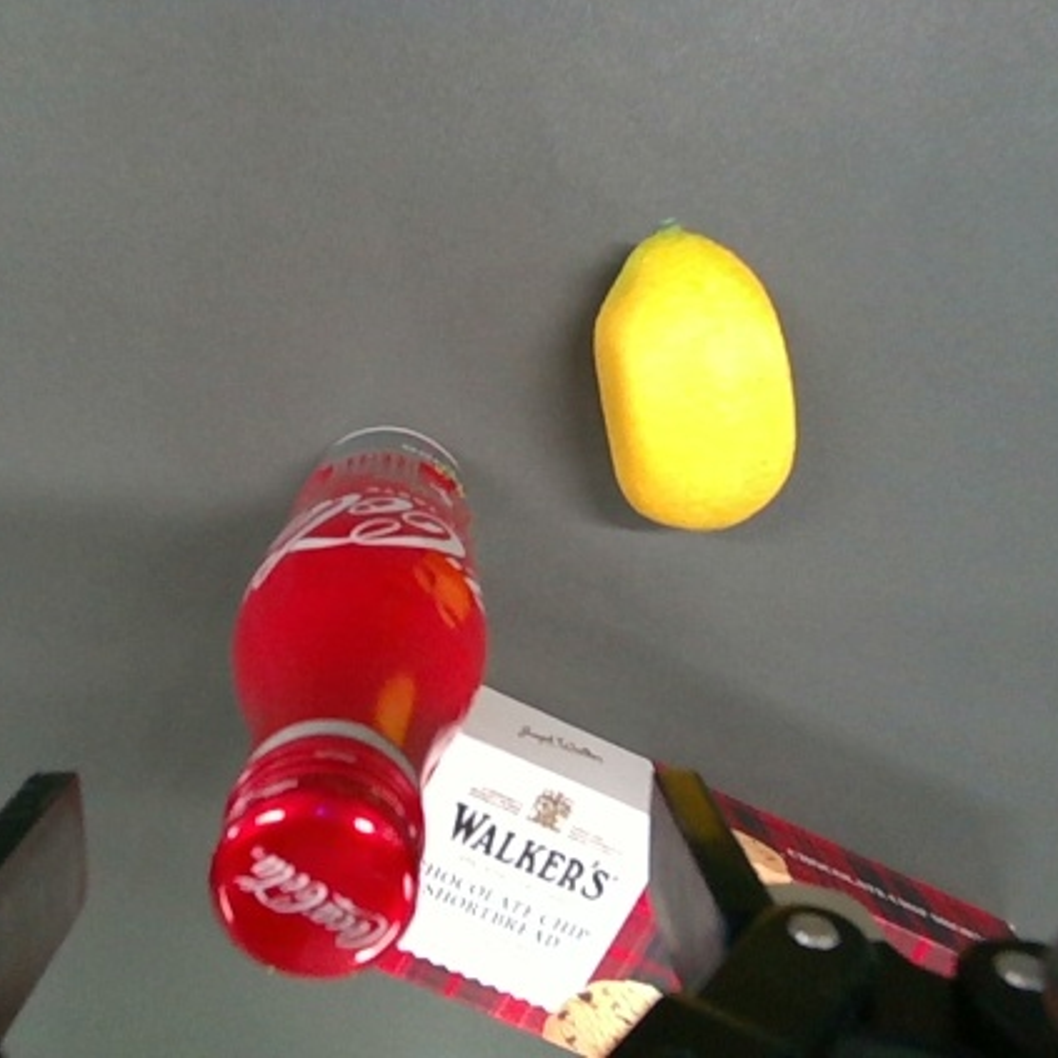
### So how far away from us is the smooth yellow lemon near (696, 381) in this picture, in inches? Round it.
Roughly 10 in.

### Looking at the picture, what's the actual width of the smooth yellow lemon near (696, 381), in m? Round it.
I'd estimate 0.05 m.

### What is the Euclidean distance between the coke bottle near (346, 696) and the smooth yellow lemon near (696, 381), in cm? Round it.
Best guess: 14 cm.

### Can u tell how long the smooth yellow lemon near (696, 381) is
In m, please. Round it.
Estimated 0.08 m.

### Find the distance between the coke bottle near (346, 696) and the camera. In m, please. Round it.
Around 0.15 m.

